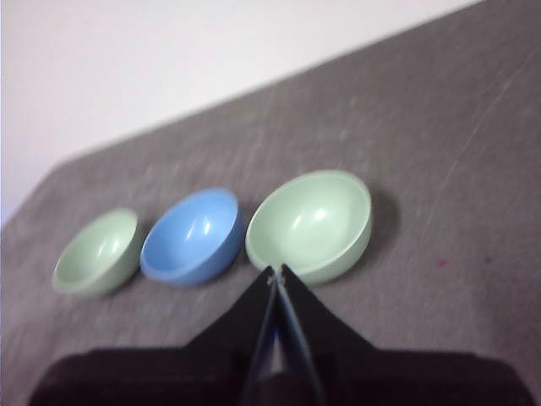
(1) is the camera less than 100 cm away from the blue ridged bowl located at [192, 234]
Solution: yep
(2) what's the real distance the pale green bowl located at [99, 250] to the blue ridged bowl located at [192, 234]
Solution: It's about 16.4 cm.
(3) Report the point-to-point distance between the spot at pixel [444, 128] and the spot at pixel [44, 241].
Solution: Roughly 72.4 cm.
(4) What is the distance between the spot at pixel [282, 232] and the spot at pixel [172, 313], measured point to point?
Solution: I'd say 16.6 cm.
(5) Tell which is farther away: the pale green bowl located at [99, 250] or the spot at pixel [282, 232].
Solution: The pale green bowl located at [99, 250] sits farther back.
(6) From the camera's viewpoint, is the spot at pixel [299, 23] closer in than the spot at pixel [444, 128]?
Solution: nope
